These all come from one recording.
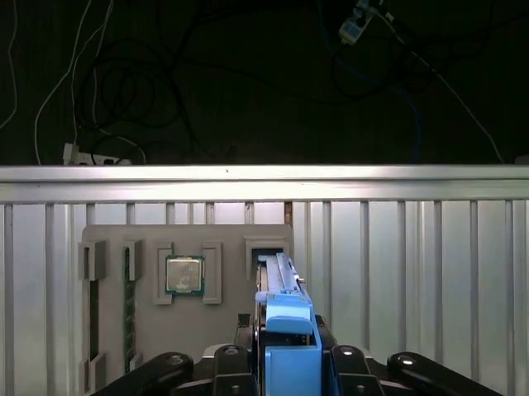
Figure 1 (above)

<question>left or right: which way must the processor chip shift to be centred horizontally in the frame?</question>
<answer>Right</answer>
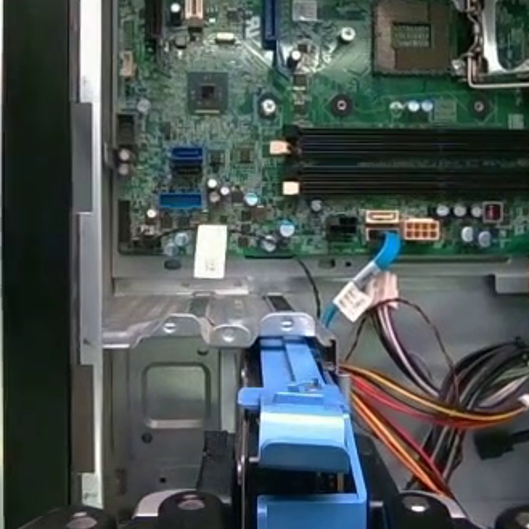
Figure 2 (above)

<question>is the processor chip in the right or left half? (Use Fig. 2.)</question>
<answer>Right</answer>
